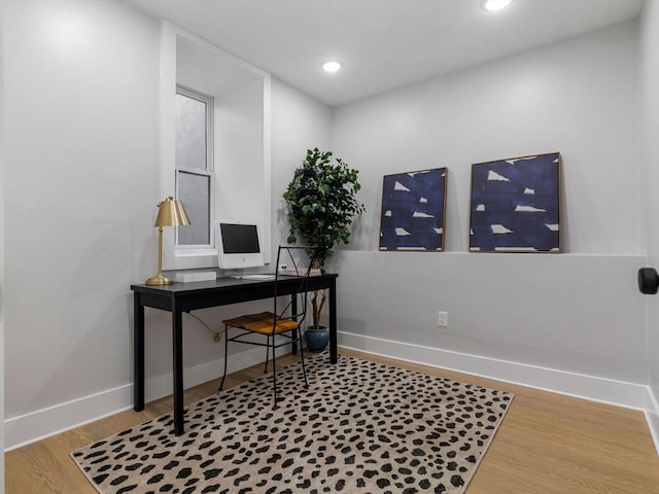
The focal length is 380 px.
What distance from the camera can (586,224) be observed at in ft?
8.55

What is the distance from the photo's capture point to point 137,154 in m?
2.39

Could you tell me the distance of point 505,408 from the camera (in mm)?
2322

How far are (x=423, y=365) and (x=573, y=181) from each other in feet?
5.83

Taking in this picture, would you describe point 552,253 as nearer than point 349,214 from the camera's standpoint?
Yes

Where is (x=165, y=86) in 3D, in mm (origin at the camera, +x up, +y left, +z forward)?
(1058, 1086, 2510)

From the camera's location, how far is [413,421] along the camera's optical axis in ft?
7.04

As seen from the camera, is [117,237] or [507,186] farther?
[507,186]

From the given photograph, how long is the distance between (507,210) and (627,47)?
1258 millimetres

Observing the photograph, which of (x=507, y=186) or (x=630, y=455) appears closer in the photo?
(x=630, y=455)

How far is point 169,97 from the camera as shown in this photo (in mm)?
2533

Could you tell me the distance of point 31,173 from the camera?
197 centimetres

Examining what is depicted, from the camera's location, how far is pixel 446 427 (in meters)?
2.08

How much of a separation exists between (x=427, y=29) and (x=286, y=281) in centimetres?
200

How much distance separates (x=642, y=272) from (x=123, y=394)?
270 centimetres

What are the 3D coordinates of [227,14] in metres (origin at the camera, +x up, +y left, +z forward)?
(1.50, 0.66, 2.45)

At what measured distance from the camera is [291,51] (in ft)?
9.54

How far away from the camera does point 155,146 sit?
2486 millimetres

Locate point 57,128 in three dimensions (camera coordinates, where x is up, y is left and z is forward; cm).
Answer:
(64, 148, 206)

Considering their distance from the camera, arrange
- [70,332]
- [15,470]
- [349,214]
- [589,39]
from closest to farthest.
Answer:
[15,470] < [70,332] < [589,39] < [349,214]

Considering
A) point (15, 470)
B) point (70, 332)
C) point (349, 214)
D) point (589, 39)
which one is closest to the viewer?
point (15, 470)

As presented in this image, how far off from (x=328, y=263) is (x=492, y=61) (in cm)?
224

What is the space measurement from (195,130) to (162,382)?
2.09m
